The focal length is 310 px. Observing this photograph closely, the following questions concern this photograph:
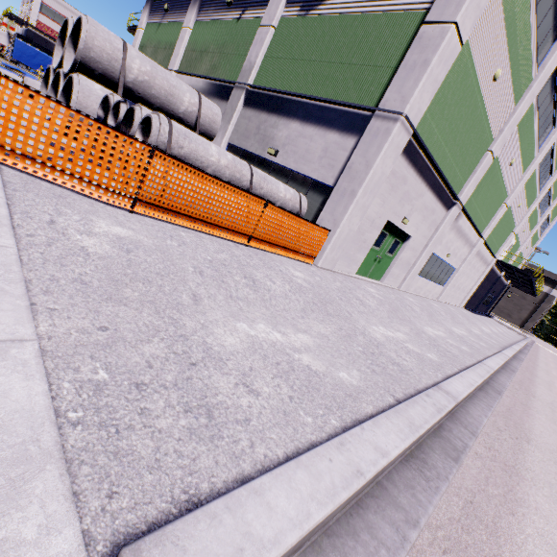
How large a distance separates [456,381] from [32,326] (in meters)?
5.81

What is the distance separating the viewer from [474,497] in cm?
301

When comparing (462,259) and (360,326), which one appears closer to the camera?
(360,326)

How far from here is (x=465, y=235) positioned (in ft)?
63.4

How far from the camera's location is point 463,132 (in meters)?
12.3

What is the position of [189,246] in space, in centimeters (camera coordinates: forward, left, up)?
(554, 163, 58)

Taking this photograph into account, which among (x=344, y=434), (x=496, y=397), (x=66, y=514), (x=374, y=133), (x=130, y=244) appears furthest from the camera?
(x=374, y=133)

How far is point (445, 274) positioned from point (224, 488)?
73.9ft

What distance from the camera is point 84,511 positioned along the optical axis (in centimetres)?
155

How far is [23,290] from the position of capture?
6.90 ft

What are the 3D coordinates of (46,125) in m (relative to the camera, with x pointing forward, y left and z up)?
(10.16, 7.90, 5.20)

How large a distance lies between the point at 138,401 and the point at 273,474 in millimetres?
1219

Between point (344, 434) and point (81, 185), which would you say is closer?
point (344, 434)

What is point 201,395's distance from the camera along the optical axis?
2.72 metres

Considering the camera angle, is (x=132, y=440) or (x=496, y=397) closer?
(x=132, y=440)

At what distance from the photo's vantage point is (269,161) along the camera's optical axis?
1280 centimetres

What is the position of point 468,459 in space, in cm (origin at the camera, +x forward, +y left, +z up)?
(363, -218, -210)

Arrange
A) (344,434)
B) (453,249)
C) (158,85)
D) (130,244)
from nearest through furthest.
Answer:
(344,434) → (130,244) → (158,85) → (453,249)

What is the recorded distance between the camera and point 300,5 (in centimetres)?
1263

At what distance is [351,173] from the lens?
9.89 meters

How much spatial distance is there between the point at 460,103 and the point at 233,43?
36.3 feet

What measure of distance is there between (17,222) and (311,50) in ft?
40.8

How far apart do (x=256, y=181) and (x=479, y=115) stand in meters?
10.1
